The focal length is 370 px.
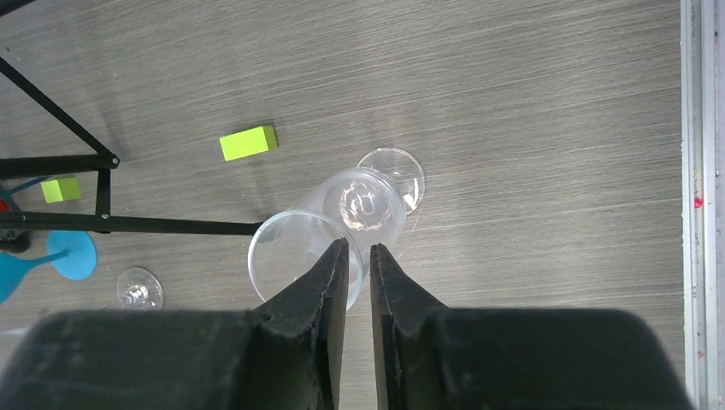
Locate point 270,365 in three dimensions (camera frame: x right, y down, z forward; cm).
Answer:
(-1.2, 2.0, 4.6)

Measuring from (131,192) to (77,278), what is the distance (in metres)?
0.151

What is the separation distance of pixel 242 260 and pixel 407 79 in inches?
10.57

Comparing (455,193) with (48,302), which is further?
(48,302)

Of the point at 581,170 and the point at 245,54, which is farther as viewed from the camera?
the point at 245,54

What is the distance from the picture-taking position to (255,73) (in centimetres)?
38.1

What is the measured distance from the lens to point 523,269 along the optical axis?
366mm

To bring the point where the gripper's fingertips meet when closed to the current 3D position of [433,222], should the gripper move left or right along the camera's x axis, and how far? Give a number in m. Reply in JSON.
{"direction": "right", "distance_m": 0.073}

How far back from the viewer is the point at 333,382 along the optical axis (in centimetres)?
9.0

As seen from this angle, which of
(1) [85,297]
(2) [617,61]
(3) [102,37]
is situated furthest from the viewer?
(1) [85,297]

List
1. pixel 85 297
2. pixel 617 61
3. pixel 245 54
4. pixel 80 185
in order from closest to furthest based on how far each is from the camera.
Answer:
pixel 617 61, pixel 245 54, pixel 80 185, pixel 85 297

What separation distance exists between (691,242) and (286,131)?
0.398 m

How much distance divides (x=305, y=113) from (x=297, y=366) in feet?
1.154

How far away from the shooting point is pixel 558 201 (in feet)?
1.142

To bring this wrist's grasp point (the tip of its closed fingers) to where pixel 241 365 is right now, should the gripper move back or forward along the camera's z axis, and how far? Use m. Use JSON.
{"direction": "back", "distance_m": 0.114}

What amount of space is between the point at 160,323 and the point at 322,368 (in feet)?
0.150

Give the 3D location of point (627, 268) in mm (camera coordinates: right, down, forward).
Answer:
(249, 59, 347)

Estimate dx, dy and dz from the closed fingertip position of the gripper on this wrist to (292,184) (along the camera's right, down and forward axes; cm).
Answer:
(-7.4, -4.0, 24.6)

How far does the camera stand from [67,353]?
0.104 feet

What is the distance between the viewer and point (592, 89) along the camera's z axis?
12.80 inches

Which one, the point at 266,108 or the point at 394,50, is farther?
the point at 266,108

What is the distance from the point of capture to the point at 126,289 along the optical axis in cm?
46.3

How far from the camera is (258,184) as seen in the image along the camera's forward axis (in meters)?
0.403

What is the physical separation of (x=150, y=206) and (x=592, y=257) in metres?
0.483

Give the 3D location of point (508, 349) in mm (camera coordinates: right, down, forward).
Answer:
(12, 12, 32)

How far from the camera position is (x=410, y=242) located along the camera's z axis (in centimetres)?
38.2

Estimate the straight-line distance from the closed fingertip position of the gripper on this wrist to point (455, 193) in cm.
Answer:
23.6
